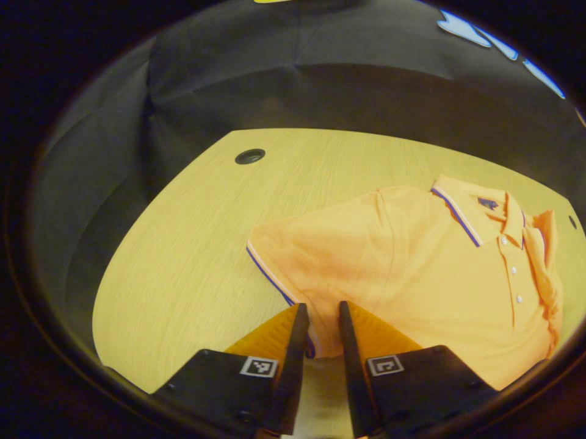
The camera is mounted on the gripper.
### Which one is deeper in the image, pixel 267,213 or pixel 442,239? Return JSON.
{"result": "pixel 267,213"}

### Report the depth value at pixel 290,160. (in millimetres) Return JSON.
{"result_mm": 316}

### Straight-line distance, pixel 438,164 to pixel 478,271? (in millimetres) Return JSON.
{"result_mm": 245}

